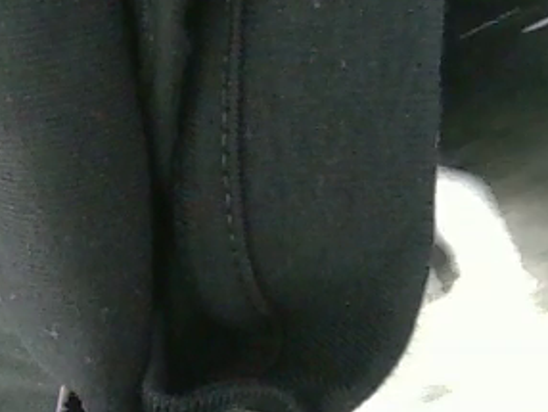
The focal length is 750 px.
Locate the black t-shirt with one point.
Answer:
[20, 121]

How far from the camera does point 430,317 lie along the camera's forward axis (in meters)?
0.162

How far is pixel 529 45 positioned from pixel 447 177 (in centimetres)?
2.7

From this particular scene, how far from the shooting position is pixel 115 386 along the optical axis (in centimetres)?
10.3

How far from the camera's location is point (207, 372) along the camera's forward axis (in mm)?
115

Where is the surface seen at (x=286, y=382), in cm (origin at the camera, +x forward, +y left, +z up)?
(11.6, -0.2, -2.7)

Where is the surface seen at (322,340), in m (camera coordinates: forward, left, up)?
(0.116, -0.007, -0.021)

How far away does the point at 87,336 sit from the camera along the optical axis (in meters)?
0.100

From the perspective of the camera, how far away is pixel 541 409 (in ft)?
0.535

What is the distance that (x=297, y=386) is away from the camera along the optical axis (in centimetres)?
11.6

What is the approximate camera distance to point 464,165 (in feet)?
0.473

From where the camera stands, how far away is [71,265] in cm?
9.8
